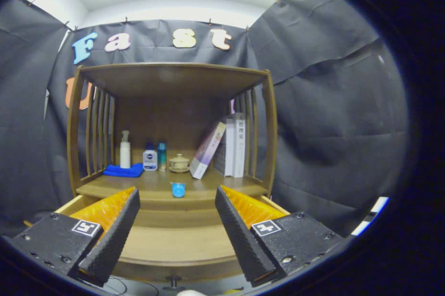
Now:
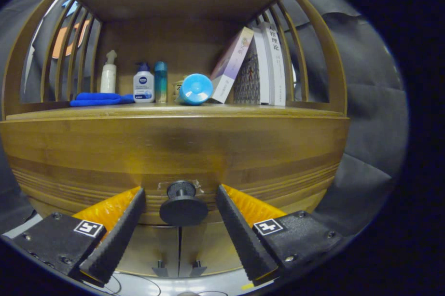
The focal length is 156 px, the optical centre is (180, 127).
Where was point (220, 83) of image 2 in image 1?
[198, 168]
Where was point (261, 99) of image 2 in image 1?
[225, 174]
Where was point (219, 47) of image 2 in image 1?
[204, 126]
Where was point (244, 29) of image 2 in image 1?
[220, 124]
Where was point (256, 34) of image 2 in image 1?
[229, 125]
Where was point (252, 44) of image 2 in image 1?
[224, 136]
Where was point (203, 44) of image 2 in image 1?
[193, 125]
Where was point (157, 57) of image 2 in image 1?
[158, 136]
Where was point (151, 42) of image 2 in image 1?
[154, 123]
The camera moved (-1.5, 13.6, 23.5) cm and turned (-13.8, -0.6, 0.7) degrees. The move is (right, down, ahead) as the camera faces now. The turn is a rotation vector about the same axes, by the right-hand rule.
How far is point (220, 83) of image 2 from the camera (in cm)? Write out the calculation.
Same point in image 1: (198, 168)
Lens distortion: too large to triangulate
Estimated depth ≈ 30.2 cm
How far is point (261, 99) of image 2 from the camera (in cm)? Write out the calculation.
Same point in image 1: (225, 174)
Lens distortion: too large to triangulate
Estimated depth ≈ 31.9 cm
